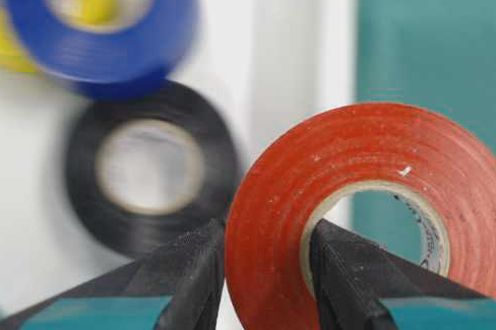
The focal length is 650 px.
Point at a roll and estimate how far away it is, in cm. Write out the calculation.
Position in the image: (151, 162)
Endpoints: (69, 200), (227, 130)
Apparent size = sqrt((227 - 69)^2 + (200 - 130)^2) = 173 px
Actual size ≈ 6.5 cm
Distance from the camera = focal length * actual size / apparent size = 650 * 6.5 / 173 = 24.4 cm
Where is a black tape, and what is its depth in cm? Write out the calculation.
Position in the image: (125, 231)
Endpoints: (70, 199), (227, 130)
Apparent size = sqrt((227 - 70)^2 + (199 - 130)^2) = 171 px
Actual size ≈ 6.4 cm
Distance from the camera = focal length * actual size / apparent size = 650 * 6.4 / 171 = 24.3 cm
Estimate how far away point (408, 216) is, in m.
0.255
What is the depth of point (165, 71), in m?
0.241
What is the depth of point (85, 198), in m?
0.242
